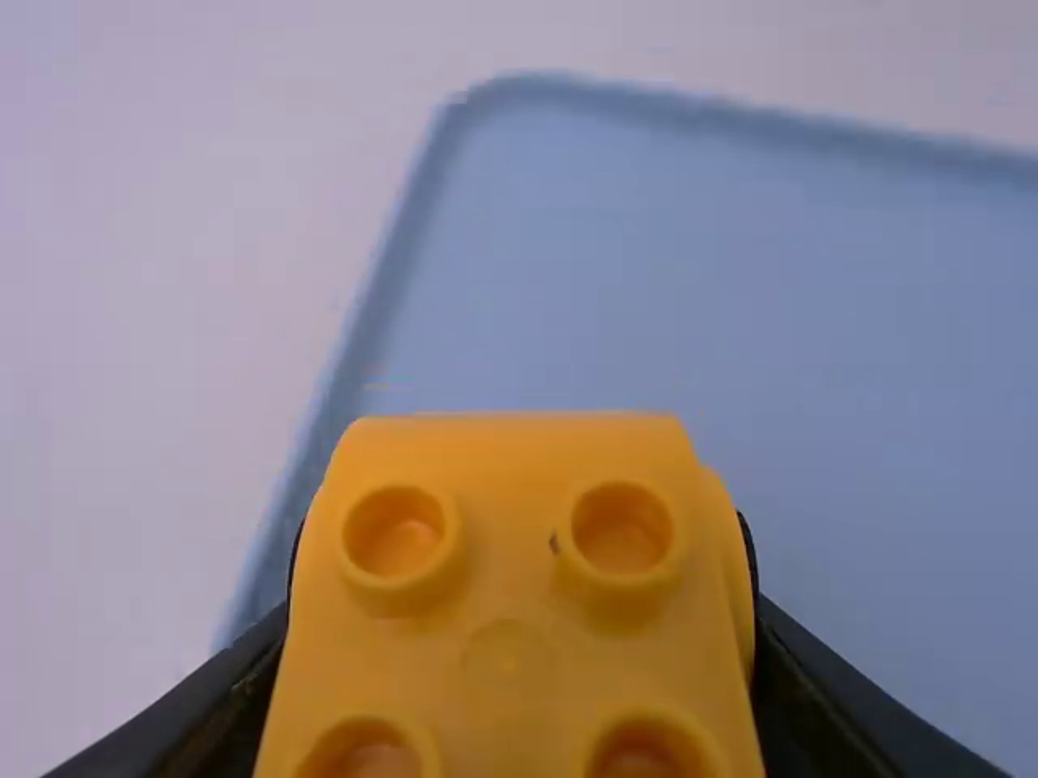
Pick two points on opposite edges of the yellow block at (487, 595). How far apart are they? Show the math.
Actual span ~ 4.9 cm
Edge pixels: (292, 595), (750, 595)
Apparent span = 750 - 292 = 458 px
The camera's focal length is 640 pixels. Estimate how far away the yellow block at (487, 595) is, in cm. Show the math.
Distance from the camera = focal length * actual span / apparent span = 640 * 4.9 / 458 = 6.8 cm
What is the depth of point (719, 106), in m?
0.207
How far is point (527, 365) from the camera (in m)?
0.161
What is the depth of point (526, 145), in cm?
20.1
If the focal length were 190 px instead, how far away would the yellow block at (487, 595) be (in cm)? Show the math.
Distance from the camera = focal length * actual span / apparent span = 190 * 4.9 / 458 = 2.0 cm
